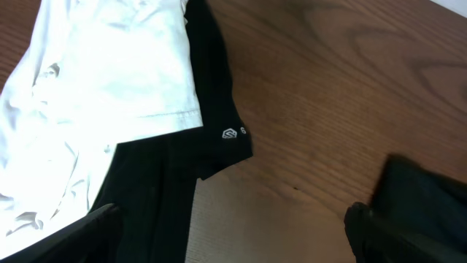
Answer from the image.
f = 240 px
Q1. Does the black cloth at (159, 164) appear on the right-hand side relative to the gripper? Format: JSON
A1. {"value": false}

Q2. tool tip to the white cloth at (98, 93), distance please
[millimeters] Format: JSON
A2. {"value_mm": 245}

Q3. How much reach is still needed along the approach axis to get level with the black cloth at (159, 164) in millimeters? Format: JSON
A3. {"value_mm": 166}

